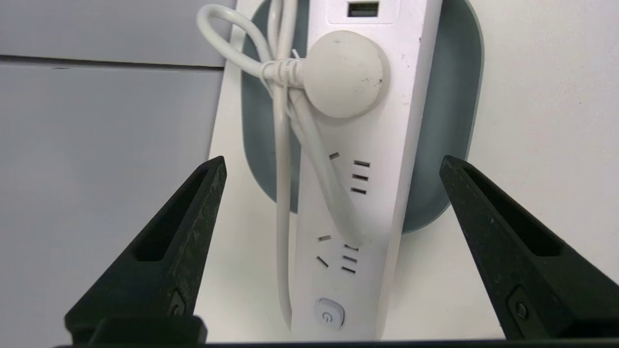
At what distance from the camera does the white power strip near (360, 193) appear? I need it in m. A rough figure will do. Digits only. 0.15
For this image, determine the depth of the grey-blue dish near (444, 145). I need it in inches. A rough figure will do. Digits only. 7
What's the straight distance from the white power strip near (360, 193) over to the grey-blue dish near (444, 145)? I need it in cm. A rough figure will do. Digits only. 6
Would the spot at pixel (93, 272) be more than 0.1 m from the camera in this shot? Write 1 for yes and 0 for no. 1
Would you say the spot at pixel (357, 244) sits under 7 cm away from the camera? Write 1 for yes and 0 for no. 0
